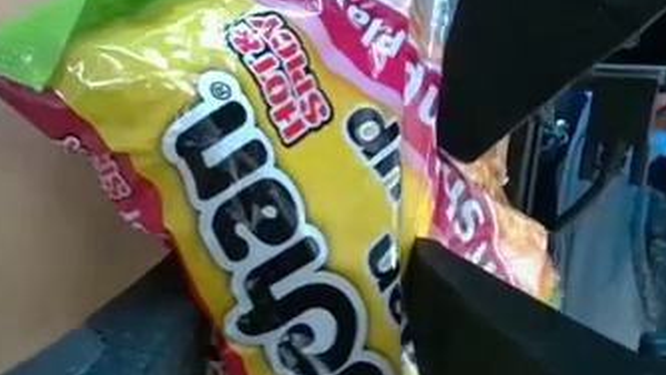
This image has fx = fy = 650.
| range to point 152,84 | 3.1 in |
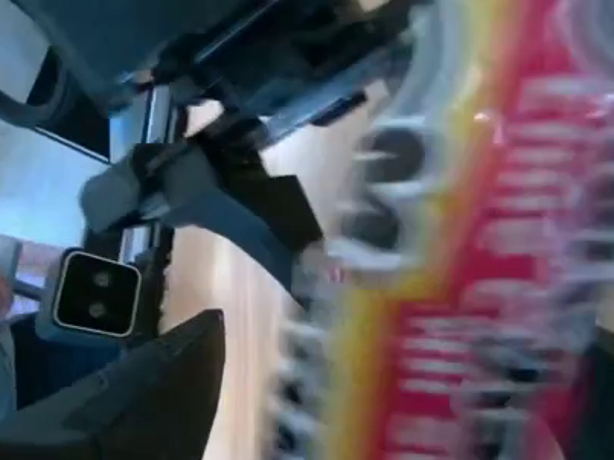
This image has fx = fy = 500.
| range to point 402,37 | 5.5 in |
